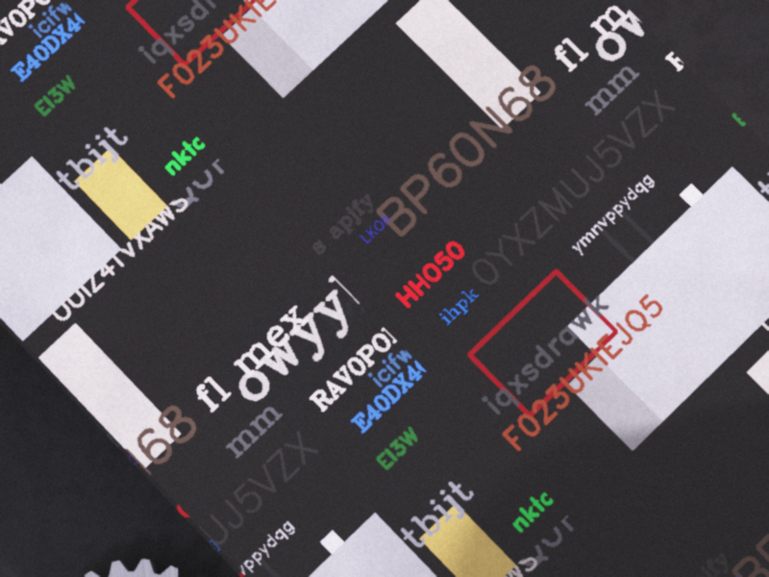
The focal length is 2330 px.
depth reading for point column 391, row 461 - 543 millimetres.
depth of point column 106, row 398 - 546 millimetres.
point column 529, row 324 depth from viewpoint - 548 millimetres.
Distance (point column 529, row 324, point column 391, row 461) - 46 millimetres.
point column 398, row 44 to point column 703, row 386 straight line - 109 millimetres.
camera range to point column 235, row 187 - 554 millimetres.
